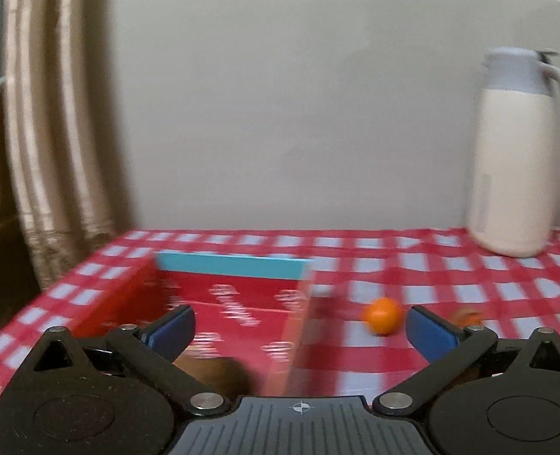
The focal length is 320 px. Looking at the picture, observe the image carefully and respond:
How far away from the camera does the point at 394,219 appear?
0.493 metres

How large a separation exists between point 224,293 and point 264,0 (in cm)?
43.3

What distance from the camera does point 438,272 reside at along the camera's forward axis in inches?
13.14

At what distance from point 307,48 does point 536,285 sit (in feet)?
1.464

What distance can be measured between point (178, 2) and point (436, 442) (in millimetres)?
623

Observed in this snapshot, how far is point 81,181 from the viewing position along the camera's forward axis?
52.2 cm

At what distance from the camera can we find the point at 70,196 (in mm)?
522

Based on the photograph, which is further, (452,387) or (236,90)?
(236,90)

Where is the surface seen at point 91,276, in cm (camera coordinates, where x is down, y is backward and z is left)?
(6.9, -40.3, 27.2)

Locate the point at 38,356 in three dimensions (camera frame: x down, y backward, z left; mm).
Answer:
(36, -67, 70)

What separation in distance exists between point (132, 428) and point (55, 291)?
1.428 feet

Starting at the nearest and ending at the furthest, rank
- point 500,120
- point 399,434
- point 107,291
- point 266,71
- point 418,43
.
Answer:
point 399,434 < point 107,291 < point 500,120 < point 418,43 < point 266,71

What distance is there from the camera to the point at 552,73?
23.0 cm

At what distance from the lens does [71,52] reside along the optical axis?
1.431 ft

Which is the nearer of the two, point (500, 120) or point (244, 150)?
point (500, 120)

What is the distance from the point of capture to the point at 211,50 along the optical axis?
46.5 centimetres

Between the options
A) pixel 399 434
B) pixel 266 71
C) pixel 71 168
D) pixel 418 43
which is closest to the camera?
pixel 399 434

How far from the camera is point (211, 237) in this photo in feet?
1.641

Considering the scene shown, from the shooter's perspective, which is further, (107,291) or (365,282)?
(365,282)

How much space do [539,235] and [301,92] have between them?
39.5cm

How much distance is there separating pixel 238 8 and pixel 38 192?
1.557 feet

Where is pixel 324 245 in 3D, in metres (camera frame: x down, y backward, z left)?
(0.025, -0.434, -0.060)

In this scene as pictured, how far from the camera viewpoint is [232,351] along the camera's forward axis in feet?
0.843
